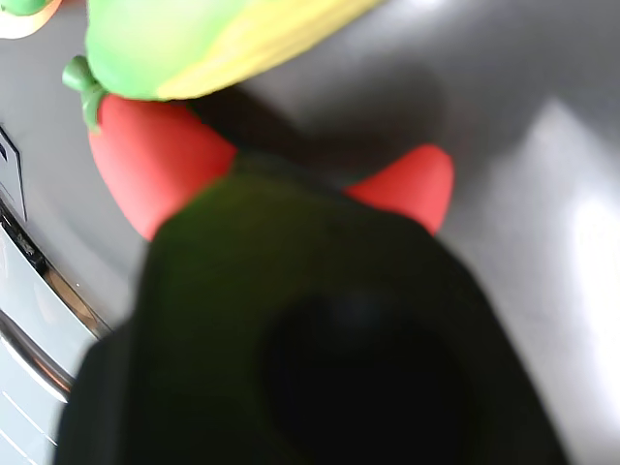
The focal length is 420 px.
Question: what depth is pixel (602, 109) at
Report lengths in meters.
Answer: around 0.069 metres

Question: Who's farther from the camera here, pixel (507, 122) or pixel (473, 198)?
Answer: pixel (473, 198)

Question: I'd like the distance from the camera to pixel (455, 212). Report lengths in meters.
Answer: around 0.113 metres

Question: Pixel (473, 34) or pixel (544, 281): which one is farther away from the camera?
Answer: pixel (544, 281)

Question: How far off is pixel (369, 80) from whoever took this picture? Report lengths in meters.
Answer: around 0.099 metres

Question: Distance of pixel (473, 34) relative to pixel (544, 281)? Report lengths in meters.
Answer: around 0.078 metres

